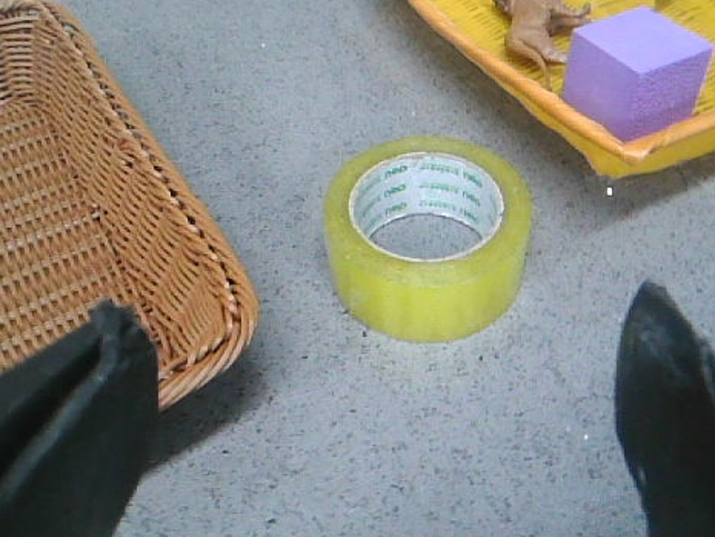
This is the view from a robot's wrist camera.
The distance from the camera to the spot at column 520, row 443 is 14.0 inches.
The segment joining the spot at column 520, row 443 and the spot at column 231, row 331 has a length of 5.6 inches.
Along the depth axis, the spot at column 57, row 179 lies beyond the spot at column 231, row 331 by 5.7 inches.
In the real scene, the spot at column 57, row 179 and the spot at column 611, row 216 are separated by 13.2 inches, point to point.
